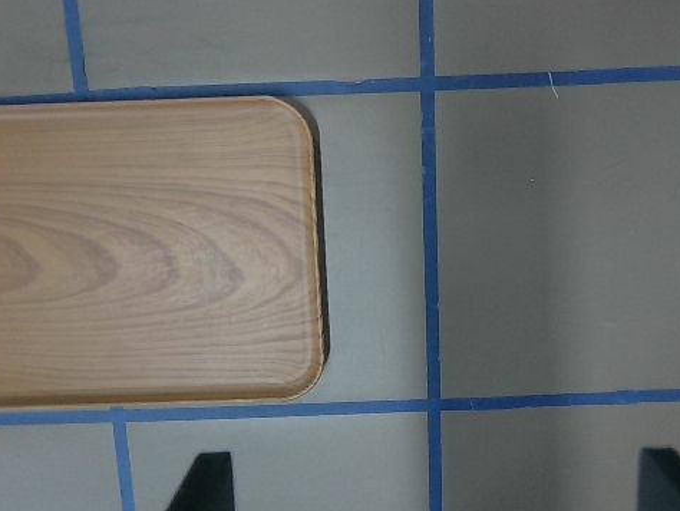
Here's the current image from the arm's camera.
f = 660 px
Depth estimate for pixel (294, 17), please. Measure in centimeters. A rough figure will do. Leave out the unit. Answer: 45
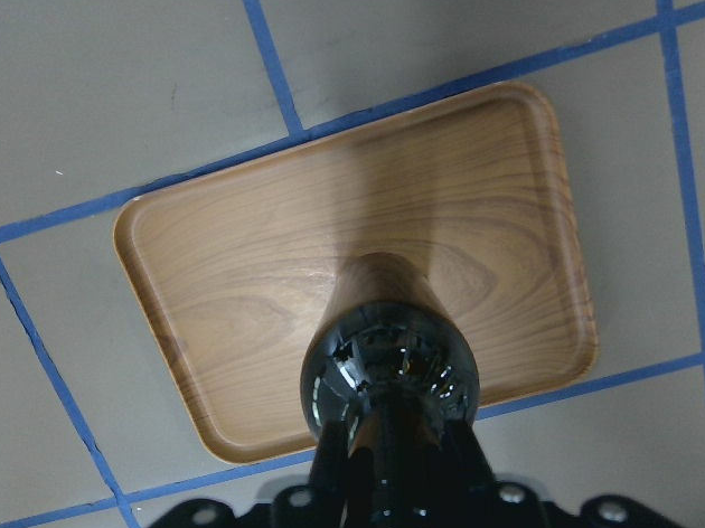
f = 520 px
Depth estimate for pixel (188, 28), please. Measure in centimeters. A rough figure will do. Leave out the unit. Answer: 33
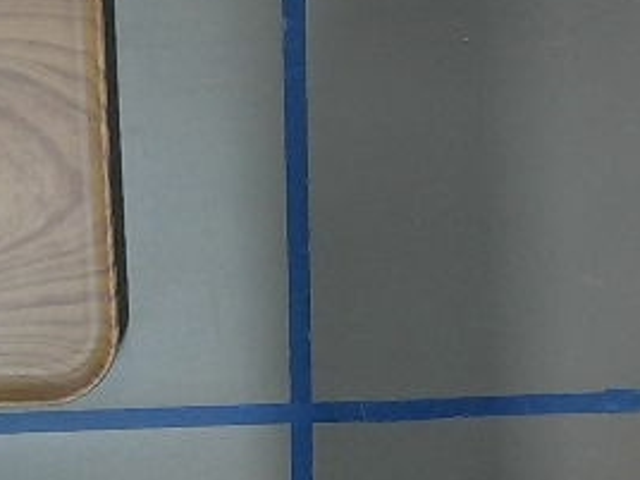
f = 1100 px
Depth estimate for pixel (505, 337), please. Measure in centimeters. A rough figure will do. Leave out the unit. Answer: 52
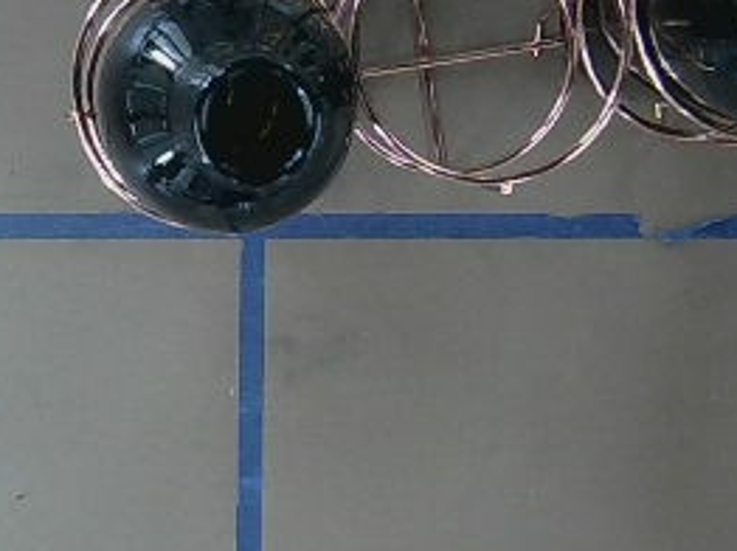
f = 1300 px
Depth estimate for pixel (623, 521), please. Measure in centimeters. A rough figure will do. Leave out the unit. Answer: 54
